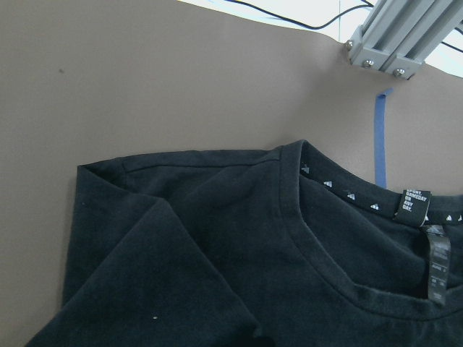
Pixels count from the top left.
> Work out how far the small label at [414, 205] is from the camera's viewpoint. Give it in m.
The distance from the camera to the small label at [414, 205] comes out to 0.269 metres.
> I'm about to grab the small label at [414, 205]. How wide is it? Give it in m.
The breadth of the small label at [414, 205] is about 0.021 metres.
